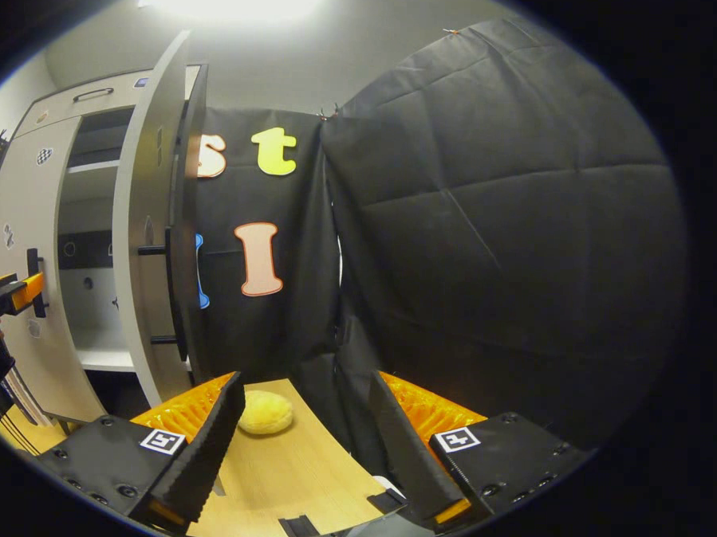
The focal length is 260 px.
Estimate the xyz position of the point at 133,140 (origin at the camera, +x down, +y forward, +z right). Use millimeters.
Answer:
(-126, 126, -179)

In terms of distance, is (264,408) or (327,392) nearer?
(264,408)

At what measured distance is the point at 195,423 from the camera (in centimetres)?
7.3

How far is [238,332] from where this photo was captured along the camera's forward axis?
32.38 inches

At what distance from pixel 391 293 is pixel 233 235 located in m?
0.588

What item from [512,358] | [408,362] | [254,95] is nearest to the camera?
[512,358]

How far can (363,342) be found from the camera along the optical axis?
88.2cm

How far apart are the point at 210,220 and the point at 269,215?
222 millimetres

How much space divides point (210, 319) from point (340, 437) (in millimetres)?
800

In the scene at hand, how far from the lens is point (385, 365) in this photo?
803mm

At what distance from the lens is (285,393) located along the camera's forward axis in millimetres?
780

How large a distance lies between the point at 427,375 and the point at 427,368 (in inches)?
0.99

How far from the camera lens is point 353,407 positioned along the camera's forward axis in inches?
34.24

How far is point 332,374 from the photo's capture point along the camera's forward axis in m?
0.941

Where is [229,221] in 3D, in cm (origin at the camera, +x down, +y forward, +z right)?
(-19.7, 82.3, -45.7)

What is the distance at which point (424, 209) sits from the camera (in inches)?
23.41

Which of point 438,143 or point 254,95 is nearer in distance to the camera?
point 438,143

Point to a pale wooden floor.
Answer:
(289, 470)
